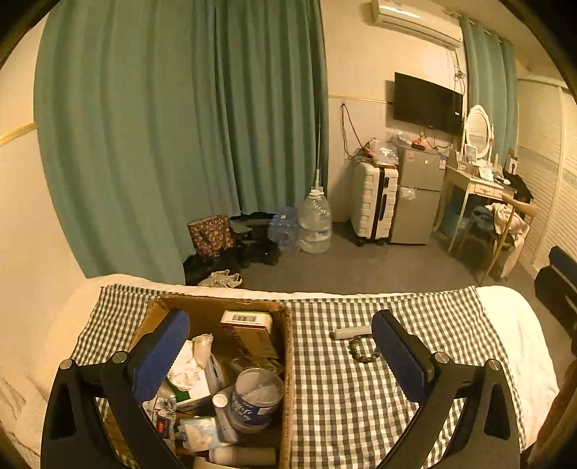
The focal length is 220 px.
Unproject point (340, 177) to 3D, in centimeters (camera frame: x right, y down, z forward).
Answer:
(53.9, -61.1, 183.1)

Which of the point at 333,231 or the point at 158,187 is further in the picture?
the point at 333,231

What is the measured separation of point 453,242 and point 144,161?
230.1 cm

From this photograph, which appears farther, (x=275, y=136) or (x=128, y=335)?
(x=275, y=136)

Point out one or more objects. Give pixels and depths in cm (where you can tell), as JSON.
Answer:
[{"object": "cardboard box", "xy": [287, 364]}, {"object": "checked cloth", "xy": [361, 397], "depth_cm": 30.1}, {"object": "small carton", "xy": [249, 330], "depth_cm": 30.3}, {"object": "can", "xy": [254, 399], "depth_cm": 22.0}, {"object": "short stick", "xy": [352, 332], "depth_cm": 40.3}, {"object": "bead bracelet", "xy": [362, 352]}]

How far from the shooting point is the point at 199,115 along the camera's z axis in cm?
136.7

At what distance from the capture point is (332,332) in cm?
42.2

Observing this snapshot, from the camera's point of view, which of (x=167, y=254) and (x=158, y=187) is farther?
(x=167, y=254)

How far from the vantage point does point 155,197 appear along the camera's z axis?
1.010 meters

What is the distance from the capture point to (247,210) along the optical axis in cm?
215.3

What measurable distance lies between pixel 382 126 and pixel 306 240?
3.847 ft

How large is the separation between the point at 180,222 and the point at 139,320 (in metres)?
0.992

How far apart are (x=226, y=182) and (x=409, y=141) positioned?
5.316ft

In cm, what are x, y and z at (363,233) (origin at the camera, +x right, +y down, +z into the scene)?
(66.5, -11.1, 165.3)

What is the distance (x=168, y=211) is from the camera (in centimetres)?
119.3

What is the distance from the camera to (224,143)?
175.2 cm

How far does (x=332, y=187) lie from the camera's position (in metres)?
1.894

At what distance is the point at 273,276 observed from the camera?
4.770ft
